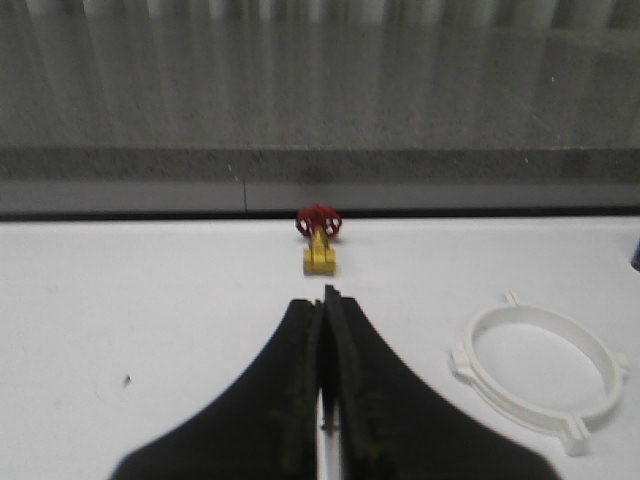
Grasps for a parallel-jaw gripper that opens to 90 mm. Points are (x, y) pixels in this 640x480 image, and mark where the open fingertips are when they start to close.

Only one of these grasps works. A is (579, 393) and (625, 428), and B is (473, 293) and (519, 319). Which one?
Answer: A

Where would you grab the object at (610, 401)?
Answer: [[476, 414], [508, 376]]

